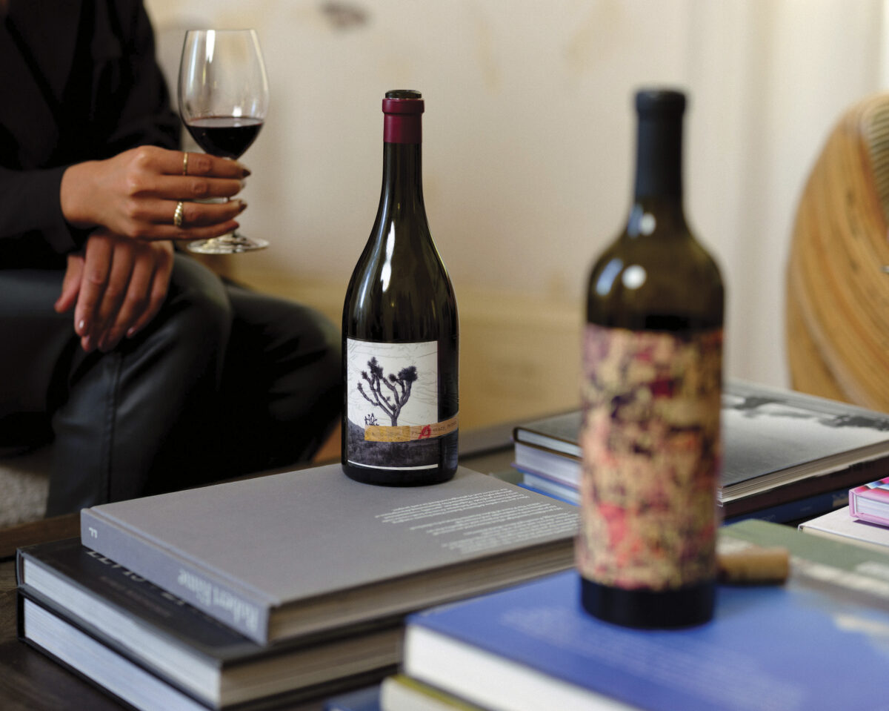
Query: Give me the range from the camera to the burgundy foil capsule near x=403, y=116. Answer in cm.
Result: Approx. 114.6 centimeters.
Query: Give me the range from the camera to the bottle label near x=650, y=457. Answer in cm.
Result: Approx. 84.0 centimeters.
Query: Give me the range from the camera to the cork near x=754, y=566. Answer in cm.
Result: Approx. 91.7 centimeters.
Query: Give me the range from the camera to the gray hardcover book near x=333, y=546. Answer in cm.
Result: Approx. 101.2 centimeters.
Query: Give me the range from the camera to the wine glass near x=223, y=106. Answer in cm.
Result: Approx. 162.7 centimeters.
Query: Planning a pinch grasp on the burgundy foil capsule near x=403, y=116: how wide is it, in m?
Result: Approx. 0.028 meters.
